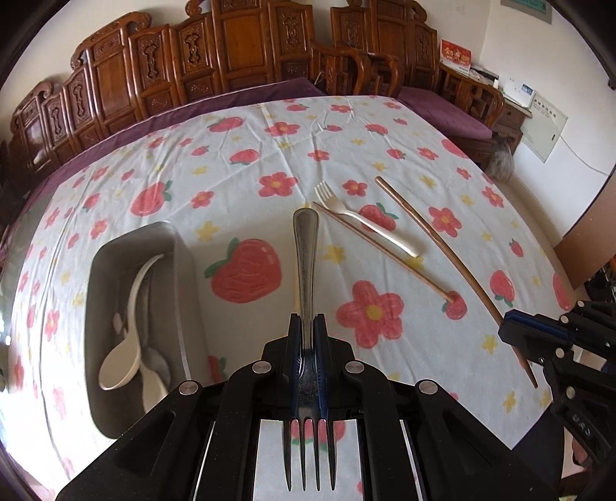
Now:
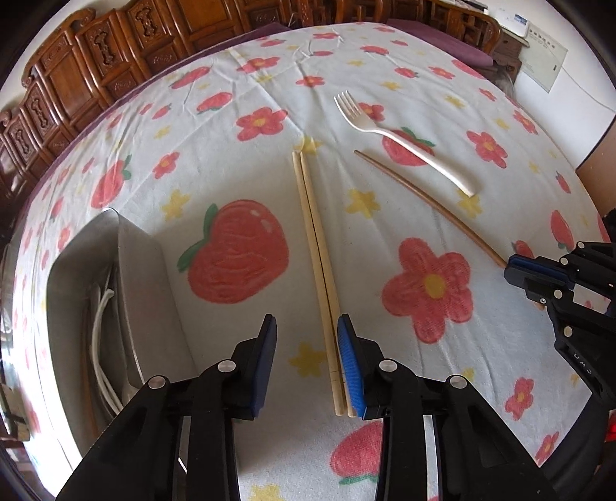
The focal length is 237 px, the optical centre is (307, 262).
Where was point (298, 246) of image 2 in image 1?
[288, 275]
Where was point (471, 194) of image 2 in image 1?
[415, 255]
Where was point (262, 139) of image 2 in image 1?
[276, 198]
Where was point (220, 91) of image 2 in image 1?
[250, 148]
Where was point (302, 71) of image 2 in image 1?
[314, 144]
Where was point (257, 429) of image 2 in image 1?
hidden
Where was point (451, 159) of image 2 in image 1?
[408, 229]
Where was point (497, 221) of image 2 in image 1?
[435, 275]
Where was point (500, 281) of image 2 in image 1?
[429, 317]
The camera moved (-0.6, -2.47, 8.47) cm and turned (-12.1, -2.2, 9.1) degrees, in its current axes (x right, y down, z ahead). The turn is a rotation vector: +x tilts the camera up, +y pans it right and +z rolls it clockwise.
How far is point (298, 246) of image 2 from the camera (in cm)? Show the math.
Same point in image 1: (288, 275)
Lens distortion: small
Without the rotation = (288, 275) rotated by (12.1, 2.2, -9.1) degrees = (295, 227)
Parallax in y = 227 - 246 = -19 px
Pixels from centre = 227 - 262 = -35 px
Depth = (focal length × move down - pixels from centre × move ahead) / parallax = (237 × (-2.47) - (-35) × 8.47) / (-19) = (-585.39 - (-296.45)) / (-19) = -288.94 / (-19) = 15.2 cm
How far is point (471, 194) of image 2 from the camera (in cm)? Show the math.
Same point in image 1: (415, 255)
Lens distortion: too large to triangulate
Estimated depth ≈ 15.2 cm
